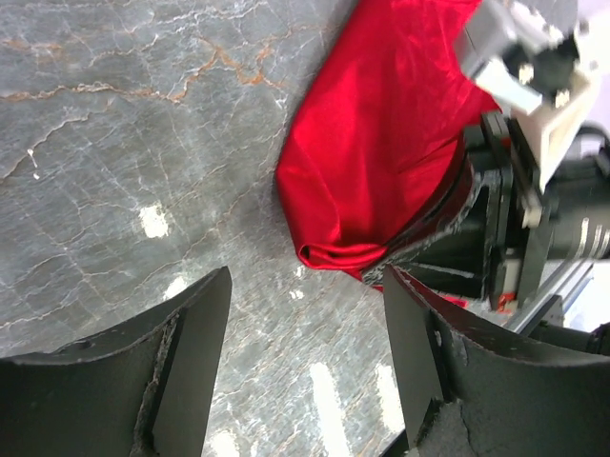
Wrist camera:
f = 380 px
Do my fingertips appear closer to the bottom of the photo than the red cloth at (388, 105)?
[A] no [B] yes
[B] yes
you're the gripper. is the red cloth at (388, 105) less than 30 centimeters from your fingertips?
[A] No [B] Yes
[B] Yes
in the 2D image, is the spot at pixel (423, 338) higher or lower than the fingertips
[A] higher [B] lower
[B] lower
